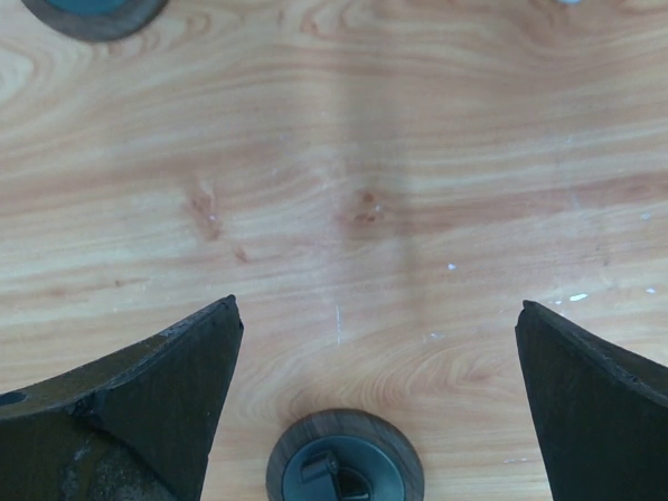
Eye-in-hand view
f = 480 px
1. the spot at pixel 188,424 vs the spot at pixel 151,214, which is further away
The spot at pixel 151,214
2. Give the depth of the spot at pixel 380,431 relative to the camera. Roughly is fine.
27 centimetres
3. If I'm looking through this camera, how far away is the spot at pixel 528,414? Roughly is fine.
26 centimetres
4. Quick one: depth of the spot at pixel 406,485? Roughly is fine.
27 centimetres
5. From this vantage point, how far off is the spot at pixel 430,396? Roughly is fine.
27 centimetres
6. If I'm looking through this camera, how far away is the spot at pixel 366,46? Roughly is fine.
25 centimetres
7. Estimate how far the spot at pixel 406,485 lies from the spot at pixel 380,431 in the physical scene. Roughly is fine.
4 centimetres
